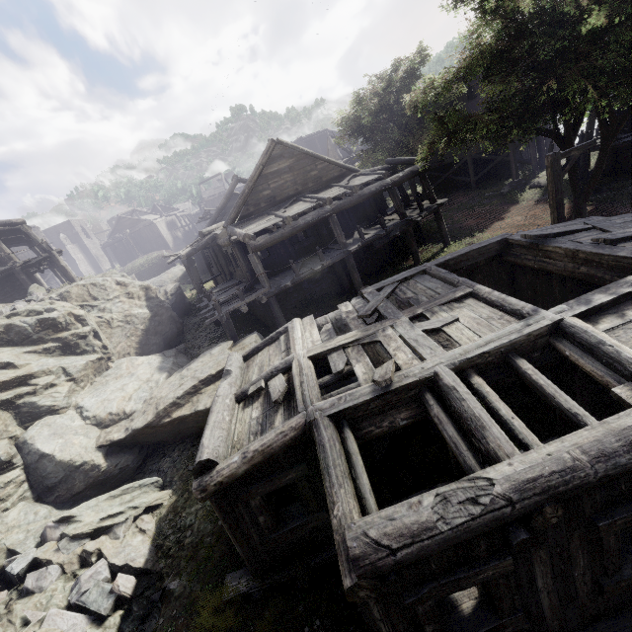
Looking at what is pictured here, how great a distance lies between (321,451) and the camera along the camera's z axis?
15.9ft

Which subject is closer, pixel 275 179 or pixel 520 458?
pixel 520 458

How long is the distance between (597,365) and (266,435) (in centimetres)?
530

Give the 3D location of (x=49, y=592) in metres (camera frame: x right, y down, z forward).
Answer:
(-5.98, 6.23, 7.11)

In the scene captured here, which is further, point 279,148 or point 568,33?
point 279,148

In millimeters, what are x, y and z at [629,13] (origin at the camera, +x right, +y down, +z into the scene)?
(8844, -8538, 8914)

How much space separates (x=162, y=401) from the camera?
10.7 meters

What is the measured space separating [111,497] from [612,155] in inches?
1224

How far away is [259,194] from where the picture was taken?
16.5 metres

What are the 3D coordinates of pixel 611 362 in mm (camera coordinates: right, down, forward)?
(4226, 670, 4516)

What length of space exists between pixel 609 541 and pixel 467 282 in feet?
17.0

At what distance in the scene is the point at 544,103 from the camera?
13.1 m

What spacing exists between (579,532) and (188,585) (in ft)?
24.5

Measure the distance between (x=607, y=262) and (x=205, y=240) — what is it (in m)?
18.8

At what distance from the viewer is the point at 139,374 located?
13648 mm

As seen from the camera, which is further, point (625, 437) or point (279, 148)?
point (279, 148)

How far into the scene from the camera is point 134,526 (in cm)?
855

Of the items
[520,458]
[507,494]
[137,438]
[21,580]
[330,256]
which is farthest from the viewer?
[330,256]

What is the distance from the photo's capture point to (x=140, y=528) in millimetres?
8445

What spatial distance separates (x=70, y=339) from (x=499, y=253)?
17165 millimetres

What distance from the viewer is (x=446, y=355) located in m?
5.51

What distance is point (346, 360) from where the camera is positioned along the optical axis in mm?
6730

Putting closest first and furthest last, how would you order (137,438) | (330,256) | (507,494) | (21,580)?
(507,494)
(21,580)
(137,438)
(330,256)
